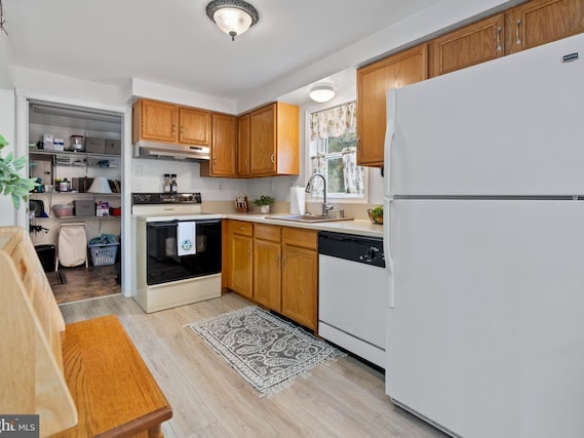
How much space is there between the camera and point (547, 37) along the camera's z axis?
1.67 metres

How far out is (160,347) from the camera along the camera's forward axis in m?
2.48

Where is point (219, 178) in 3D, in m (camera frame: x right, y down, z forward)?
(-0.95, -0.52, 4.35)

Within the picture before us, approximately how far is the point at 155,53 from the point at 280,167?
1.54 metres

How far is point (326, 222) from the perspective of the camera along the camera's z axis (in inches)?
110

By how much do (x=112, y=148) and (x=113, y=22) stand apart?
3.53 m

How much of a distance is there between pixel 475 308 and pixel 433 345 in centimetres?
27

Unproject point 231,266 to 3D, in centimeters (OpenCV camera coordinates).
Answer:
(-66, 51, 361)

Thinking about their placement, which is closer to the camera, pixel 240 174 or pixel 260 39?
pixel 260 39

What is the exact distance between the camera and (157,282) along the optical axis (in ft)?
10.5

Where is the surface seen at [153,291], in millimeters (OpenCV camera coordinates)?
(-1333, 702, 3207)

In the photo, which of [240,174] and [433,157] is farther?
[240,174]

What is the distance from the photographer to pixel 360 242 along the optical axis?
2146 millimetres

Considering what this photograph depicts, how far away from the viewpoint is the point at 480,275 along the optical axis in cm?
134

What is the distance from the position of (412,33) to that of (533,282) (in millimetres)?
1771

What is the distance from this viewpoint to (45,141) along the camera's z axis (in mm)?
4889

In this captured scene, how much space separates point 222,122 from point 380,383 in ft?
10.8

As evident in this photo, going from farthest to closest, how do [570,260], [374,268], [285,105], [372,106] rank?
1. [285,105]
2. [372,106]
3. [374,268]
4. [570,260]

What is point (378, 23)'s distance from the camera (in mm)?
2298

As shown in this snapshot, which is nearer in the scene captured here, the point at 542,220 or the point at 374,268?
the point at 542,220

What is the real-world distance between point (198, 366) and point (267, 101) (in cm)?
269

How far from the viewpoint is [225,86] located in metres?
3.64

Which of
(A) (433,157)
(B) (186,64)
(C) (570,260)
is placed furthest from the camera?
(B) (186,64)
